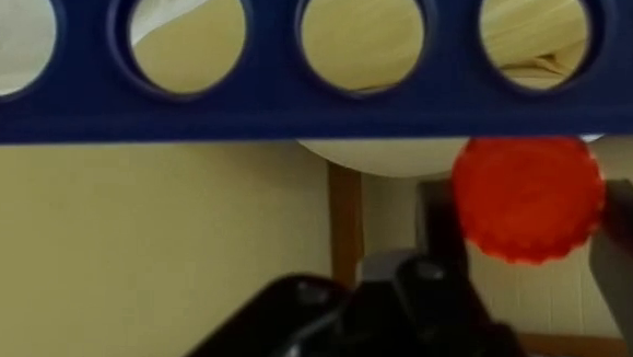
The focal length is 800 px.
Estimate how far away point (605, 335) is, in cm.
178.1
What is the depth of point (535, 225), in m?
0.159
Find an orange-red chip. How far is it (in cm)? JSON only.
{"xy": [529, 185], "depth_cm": 16.2}
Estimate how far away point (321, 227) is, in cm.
221.5
